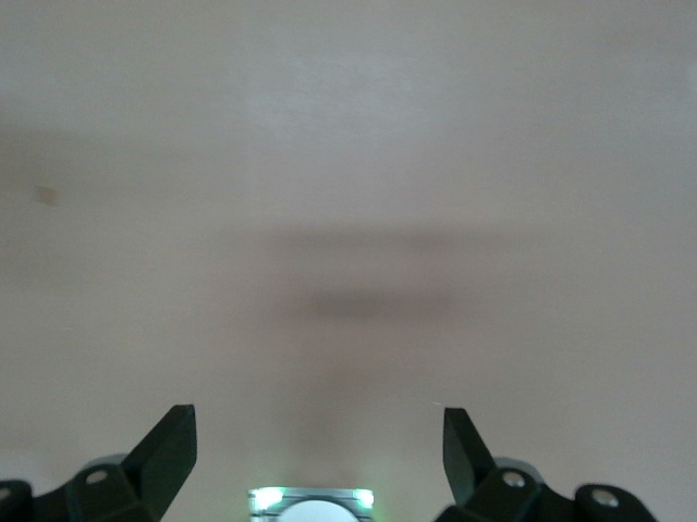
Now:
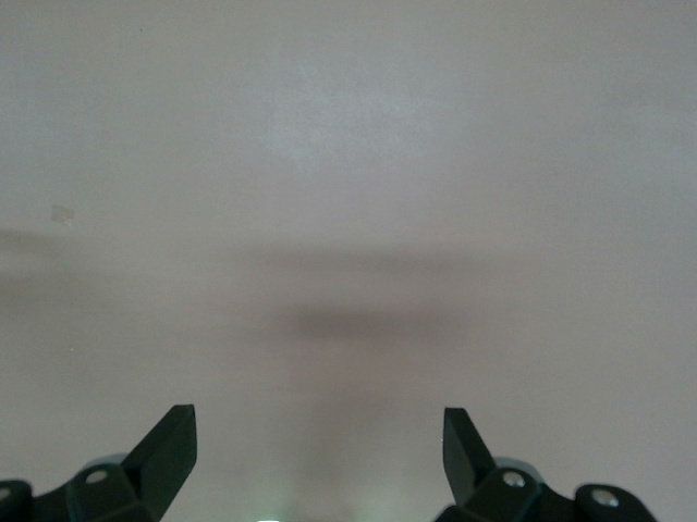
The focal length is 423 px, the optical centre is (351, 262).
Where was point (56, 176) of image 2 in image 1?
[34, 157]
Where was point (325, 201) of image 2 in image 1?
[305, 169]
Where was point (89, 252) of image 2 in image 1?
[74, 232]
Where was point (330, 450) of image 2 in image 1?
[326, 419]
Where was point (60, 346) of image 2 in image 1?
[54, 326]
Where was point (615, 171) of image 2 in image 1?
[605, 123]
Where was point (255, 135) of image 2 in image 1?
[230, 104]
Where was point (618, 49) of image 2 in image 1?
out of view
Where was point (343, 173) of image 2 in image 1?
[323, 139]
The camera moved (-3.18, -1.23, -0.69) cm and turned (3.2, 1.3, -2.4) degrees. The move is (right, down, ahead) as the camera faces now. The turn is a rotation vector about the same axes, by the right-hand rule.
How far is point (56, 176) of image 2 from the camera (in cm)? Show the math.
In image 1: (34, 157)
Lens distortion: small
Without the rotation = (34, 157) rotated by (-3.2, -1.3, 2.4) degrees = (27, 167)
Parallax in x = 27 - 56 = -29 px
Pixels from centre = 27 - 351 = -324 px
Depth = (focal length * move right - pixels from centre * move ahead) / parallax = (423 * (-3.18) - (-324) * (-0.69)) / (-29) = (-1345.14 - 223.56) / (-29) = -1568.7 / (-29) = 54.1 cm
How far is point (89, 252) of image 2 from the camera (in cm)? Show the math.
In image 1: (74, 232)
Lens distortion: small
Without the rotation = (74, 232) rotated by (-3.2, -1.3, 2.4) degrees = (62, 243)
Parallax in x = 62 - 89 = -27 px
Pixels from centre = 62 - 351 = -289 px
Depth = (focal length * move right - pixels from centre * move ahead) / parallax = (423 * (-3.18) - (-289) * (-0.69)) / (-27) = (-1345.14 - 199.41) / (-27) = -1544.55 / (-27) = 57.2 cm
